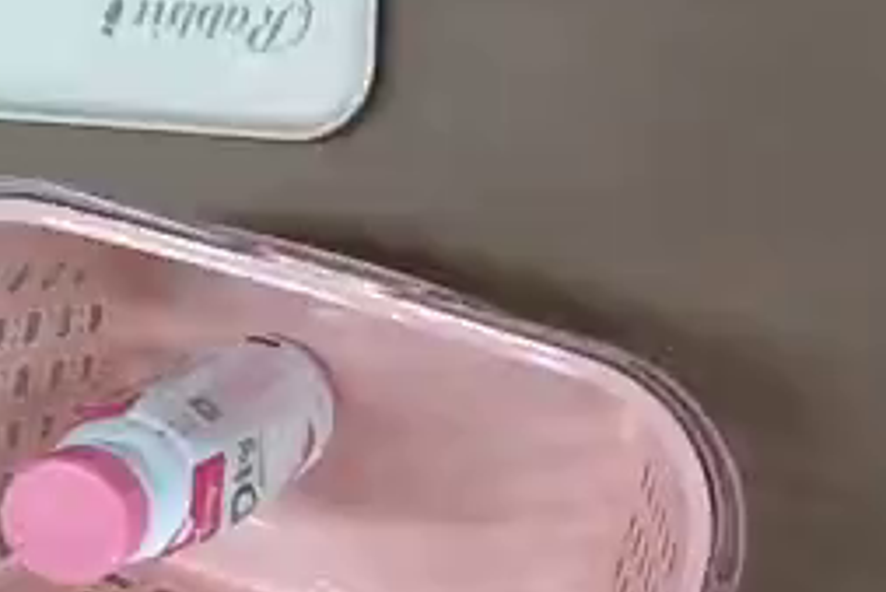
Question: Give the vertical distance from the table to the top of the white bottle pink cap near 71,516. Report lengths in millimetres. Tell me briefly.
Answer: The top of the white bottle pink cap near 71,516 is 208 millimetres above the table.

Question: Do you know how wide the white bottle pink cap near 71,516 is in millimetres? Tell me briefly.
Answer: The width across the white bottle pink cap near 71,516 works out to 41 millimetres.

